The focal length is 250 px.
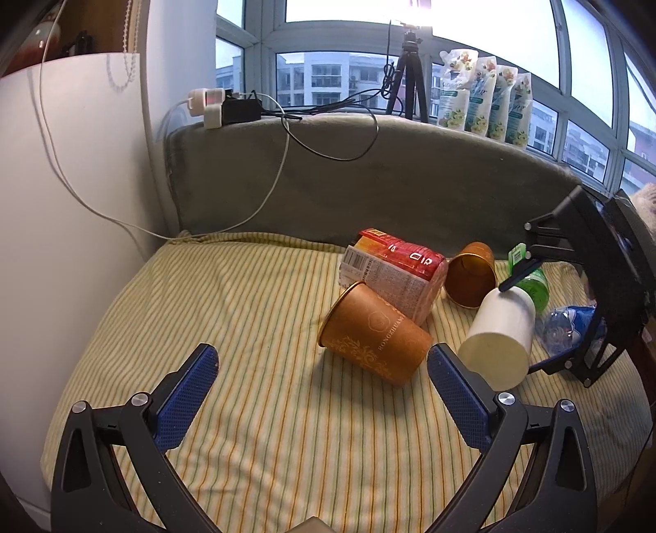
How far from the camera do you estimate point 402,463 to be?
141 millimetres

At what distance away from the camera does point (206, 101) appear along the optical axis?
30.0cm

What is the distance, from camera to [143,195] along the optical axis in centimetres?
35.7

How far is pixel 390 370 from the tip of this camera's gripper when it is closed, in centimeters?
7.8

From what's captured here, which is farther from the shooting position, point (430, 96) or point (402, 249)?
point (430, 96)

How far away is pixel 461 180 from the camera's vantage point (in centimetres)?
33.6

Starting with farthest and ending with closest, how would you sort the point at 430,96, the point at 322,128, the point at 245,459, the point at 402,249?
1. the point at 430,96
2. the point at 322,128
3. the point at 402,249
4. the point at 245,459

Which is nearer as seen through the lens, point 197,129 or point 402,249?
point 402,249

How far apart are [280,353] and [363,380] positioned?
0.081 metres

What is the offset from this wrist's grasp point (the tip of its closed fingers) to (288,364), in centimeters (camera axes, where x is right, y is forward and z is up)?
(-3.2, 8.7, -4.9)

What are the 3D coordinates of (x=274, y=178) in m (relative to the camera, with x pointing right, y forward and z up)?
(-0.075, 0.359, 0.143)

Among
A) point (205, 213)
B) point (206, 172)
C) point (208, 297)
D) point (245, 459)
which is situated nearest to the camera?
point (245, 459)

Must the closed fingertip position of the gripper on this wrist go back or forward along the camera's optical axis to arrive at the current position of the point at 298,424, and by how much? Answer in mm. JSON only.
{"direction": "forward", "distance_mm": 40}

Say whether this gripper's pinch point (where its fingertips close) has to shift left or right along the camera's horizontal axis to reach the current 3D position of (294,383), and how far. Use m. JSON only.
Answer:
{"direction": "left", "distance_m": 0.025}

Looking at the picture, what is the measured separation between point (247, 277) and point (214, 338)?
0.327 feet

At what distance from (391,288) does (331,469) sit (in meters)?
0.159

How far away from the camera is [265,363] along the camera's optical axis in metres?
0.217

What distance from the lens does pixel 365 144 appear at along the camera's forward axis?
32.3cm

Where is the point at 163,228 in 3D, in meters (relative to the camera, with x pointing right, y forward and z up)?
(-0.322, 0.428, 0.089)

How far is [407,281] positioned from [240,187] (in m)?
0.298

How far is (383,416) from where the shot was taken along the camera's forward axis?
17.6 centimetres

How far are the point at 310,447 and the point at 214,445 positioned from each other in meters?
0.075

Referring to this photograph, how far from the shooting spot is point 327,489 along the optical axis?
12.8cm

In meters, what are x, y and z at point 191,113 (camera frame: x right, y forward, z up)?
(-0.211, 0.303, 0.254)

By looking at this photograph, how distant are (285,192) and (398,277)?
0.235 m

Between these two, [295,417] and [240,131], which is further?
[240,131]

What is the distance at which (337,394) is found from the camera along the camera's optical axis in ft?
0.639
